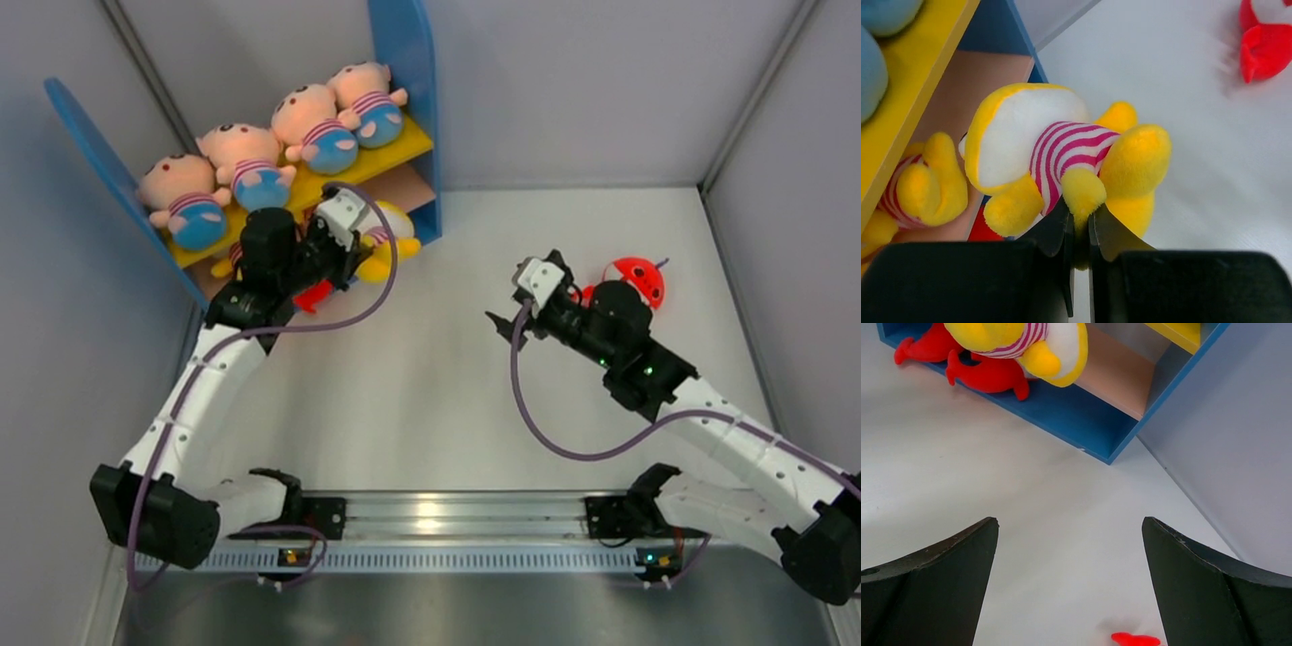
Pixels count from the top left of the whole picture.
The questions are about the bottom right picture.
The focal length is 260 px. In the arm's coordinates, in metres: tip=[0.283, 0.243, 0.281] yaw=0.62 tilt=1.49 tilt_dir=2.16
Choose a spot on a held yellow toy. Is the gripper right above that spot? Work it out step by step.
Held yellow toy: at (1040, 343)
Going straight down, the gripper lands at: (995, 607)
Error right in the image ~ -0.031 m (measured in the arm's xy plane; from this camera angle, the point appears right of the landing spot)
Error up in the image ~ 0.199 m
Image right, in the arm's axes = (cos(yaw), sin(yaw)) = (cos(0.62), sin(0.62)) = (0.814, 0.581)
Image up, in the arm's axes = (-sin(yaw), cos(yaw)) = (-0.581, 0.814)
Move = error right * image right + error up * image up = -0.031 * (0.814, 0.581) + 0.199 * (-0.581, 0.814) = (-0.141, 0.144) m
Goal = tip + move = (0.283, 0.243) + (-0.141, 0.144) = (0.142, 0.387) m
Distance to move = sqrt((-0.141)**2 + 0.144**2) = 0.202 m
Lined up (within 0.02 m)? 0.202 >= 0.02, so no
